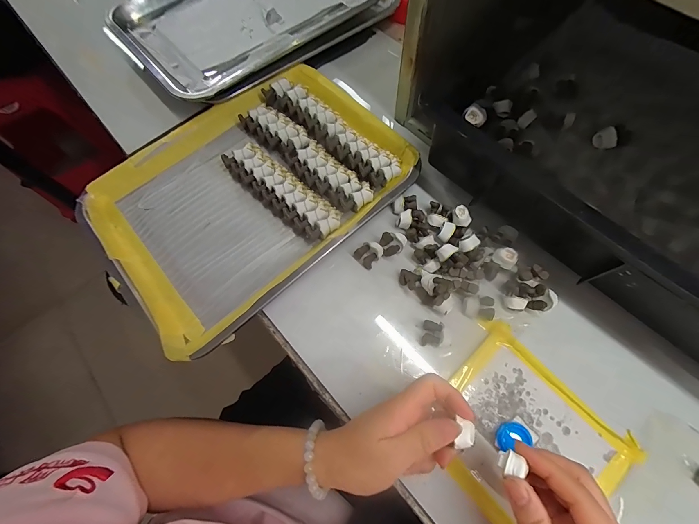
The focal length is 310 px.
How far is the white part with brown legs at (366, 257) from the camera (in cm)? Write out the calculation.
Edge pixels: (378, 243), (360, 263)
Actual size ≈ 2.9 cm
Size in the image = sqrt((378 - 360)^2 + (263 - 243)^2) = 27 px
Depth = focal length * actual size / size in the image = 310 * 2.9 / 27 = 33.3 cm
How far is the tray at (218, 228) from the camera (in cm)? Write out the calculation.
Edge pixels: (126, 286), (376, 116)
Actual size ≈ 36.0 cm
Size in the image = sqrt((376 - 126)^2 + (286 - 116)^2) = 302 px
Depth = focal length * actual size / size in the image = 310 * 36.0 / 302 = 37.0 cm
